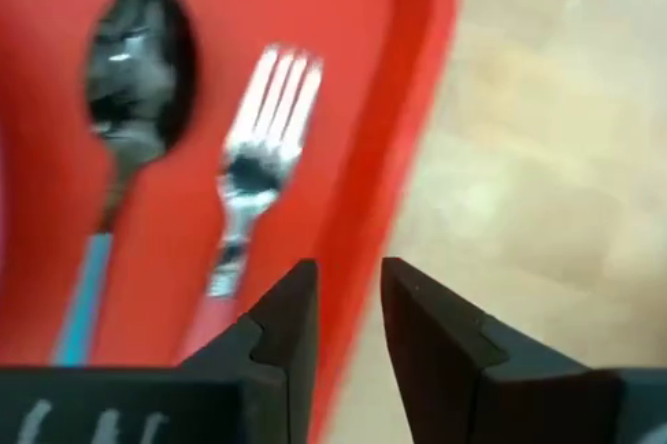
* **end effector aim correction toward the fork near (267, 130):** Left by 26 mm and up by 18 mm
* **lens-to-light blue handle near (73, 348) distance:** 183 mm
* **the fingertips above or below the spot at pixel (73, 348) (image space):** Above
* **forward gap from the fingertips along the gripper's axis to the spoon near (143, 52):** 66 mm
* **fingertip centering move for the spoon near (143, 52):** Left by 67 mm and up by 50 mm
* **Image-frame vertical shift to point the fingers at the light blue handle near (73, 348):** Down
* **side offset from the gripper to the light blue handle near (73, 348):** Left by 107 mm
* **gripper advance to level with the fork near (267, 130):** 87 mm
